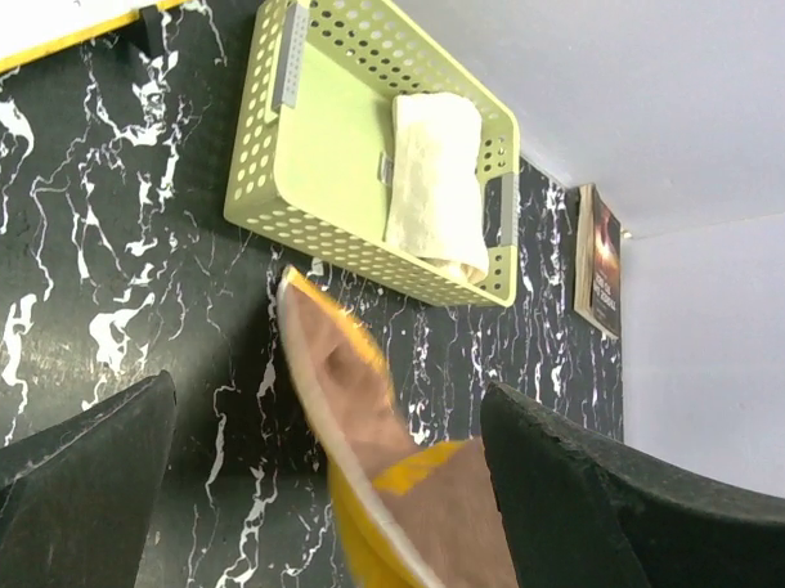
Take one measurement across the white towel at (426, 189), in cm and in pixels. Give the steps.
Real span: about 8.5 cm
Edge pixels: (393, 191), (479, 186)
Apparent span = sqrt((479 - 393)^2 + (191 - 186)^2) = 86 px
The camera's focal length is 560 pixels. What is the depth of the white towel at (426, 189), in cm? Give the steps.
Distance from the camera = focal length * real span / apparent span = 560 * 8.5 / 86 = 55.3 cm
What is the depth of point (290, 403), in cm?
44.0
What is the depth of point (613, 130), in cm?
72.1
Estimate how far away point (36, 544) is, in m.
0.081
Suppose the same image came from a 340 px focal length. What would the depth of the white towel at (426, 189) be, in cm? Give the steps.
Distance from the camera = focal length * real span / apparent span = 340 * 8.5 / 86 = 33.6 cm
